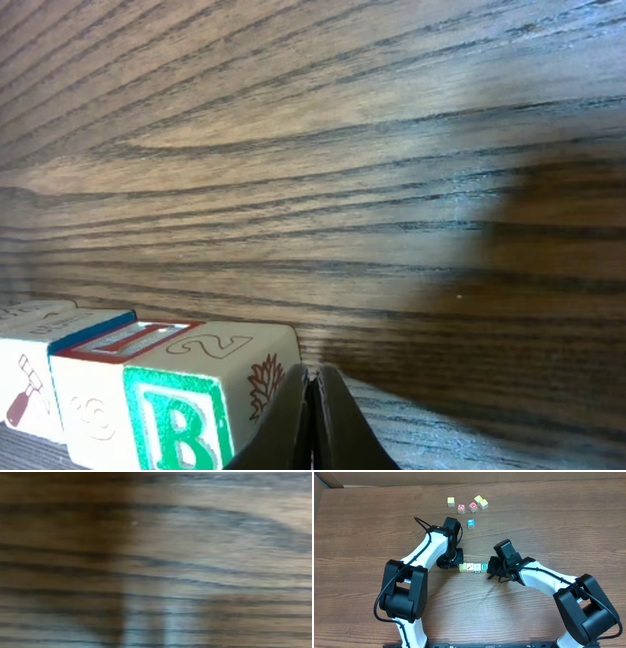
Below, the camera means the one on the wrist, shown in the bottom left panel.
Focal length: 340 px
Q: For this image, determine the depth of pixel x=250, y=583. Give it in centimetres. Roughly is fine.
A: Approximately 10 centimetres.
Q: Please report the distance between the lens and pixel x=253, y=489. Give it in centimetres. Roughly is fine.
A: I'd say 9 centimetres.
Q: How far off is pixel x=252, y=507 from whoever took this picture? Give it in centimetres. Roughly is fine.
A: I'd estimate 9 centimetres.
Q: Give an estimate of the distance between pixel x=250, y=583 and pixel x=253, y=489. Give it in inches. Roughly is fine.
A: Just about 1 inch.
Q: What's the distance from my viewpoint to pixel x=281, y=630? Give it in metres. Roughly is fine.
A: It's about 0.10 metres away.
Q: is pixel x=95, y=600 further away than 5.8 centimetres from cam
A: yes
